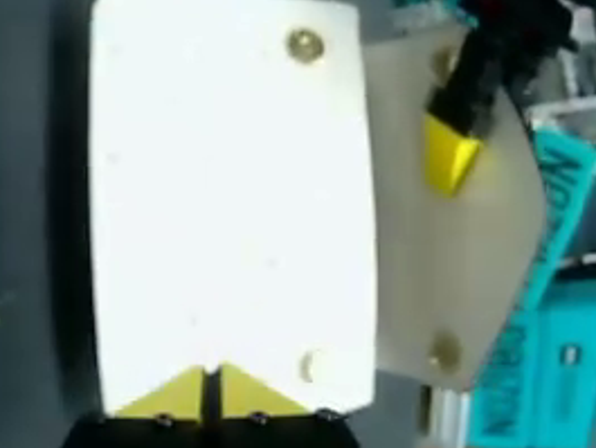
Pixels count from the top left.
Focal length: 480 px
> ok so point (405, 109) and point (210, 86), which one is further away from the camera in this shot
That's point (405, 109).
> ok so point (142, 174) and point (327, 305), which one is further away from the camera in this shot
That's point (327, 305).
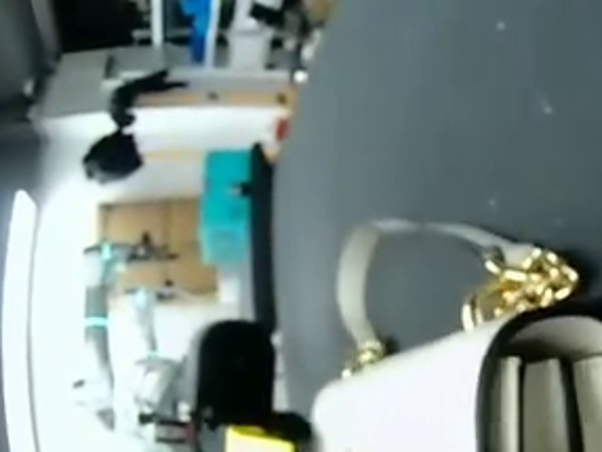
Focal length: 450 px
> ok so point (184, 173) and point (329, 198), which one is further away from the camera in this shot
That's point (184, 173).
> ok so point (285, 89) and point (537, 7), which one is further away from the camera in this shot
That's point (285, 89).
